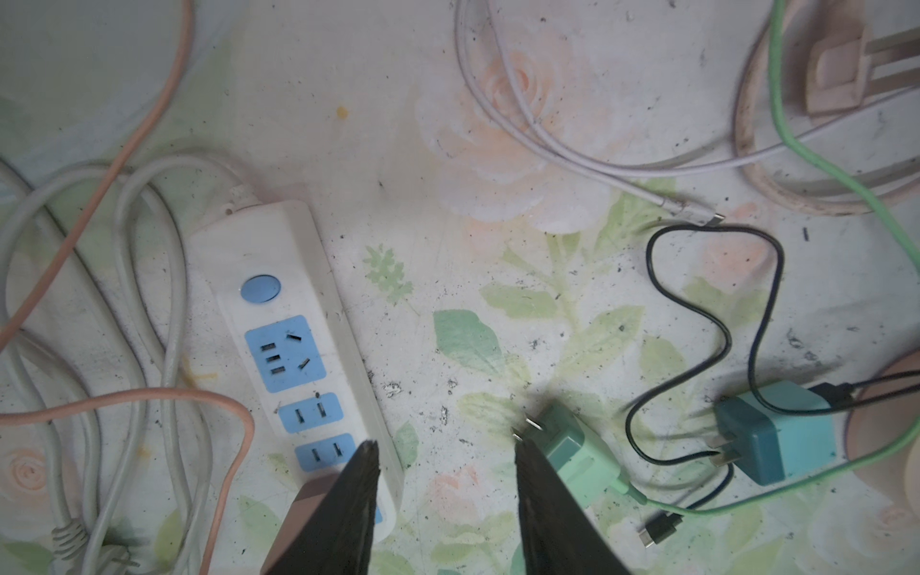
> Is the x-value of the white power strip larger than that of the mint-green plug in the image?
No
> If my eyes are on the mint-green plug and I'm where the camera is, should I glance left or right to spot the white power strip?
Left
